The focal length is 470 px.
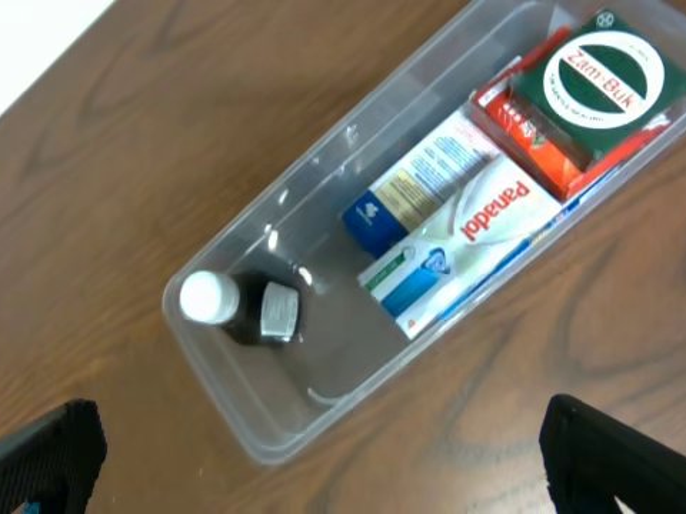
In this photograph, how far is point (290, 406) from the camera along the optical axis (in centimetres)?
34.9

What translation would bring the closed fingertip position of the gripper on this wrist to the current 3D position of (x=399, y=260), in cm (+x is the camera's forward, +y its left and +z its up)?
(21.1, -4.3, 3.2)

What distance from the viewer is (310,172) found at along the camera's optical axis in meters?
0.301

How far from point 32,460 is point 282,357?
11.66 inches

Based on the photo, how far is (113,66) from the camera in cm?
49.1

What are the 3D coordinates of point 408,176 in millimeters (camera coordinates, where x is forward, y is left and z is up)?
(336, -46, 58)

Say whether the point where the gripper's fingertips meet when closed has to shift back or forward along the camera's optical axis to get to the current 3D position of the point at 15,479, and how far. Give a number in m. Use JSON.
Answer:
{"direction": "back", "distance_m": 0.025}

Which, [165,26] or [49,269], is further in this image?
[165,26]

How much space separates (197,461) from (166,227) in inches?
8.18

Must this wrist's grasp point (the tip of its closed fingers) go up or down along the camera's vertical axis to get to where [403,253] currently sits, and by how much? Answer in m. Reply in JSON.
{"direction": "up", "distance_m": 0.036}

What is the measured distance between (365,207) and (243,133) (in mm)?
160

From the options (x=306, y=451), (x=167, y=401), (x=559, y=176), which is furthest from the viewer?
(x=167, y=401)

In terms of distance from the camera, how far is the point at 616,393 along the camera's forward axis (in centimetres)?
30.3

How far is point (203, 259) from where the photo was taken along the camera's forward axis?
29.6cm

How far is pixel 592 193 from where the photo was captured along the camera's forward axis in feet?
0.940

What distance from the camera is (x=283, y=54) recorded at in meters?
0.431

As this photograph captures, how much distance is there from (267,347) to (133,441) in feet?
0.485

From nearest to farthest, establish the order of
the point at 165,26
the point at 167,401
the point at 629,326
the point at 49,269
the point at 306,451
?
the point at 629,326 < the point at 306,451 < the point at 167,401 < the point at 49,269 < the point at 165,26

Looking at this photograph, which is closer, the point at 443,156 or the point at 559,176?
the point at 559,176

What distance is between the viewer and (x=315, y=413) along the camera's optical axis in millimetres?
350

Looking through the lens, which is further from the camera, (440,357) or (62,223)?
(62,223)

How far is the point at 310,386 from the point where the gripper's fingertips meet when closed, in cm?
26.9

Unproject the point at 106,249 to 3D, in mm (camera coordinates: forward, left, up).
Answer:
(439, 232, 8)

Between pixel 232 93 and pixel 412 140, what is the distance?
7.78 inches

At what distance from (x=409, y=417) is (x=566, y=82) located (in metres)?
0.234

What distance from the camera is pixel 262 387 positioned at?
0.324 meters

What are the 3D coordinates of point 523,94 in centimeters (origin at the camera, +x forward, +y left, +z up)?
(27.2, -10.3, 9.3)
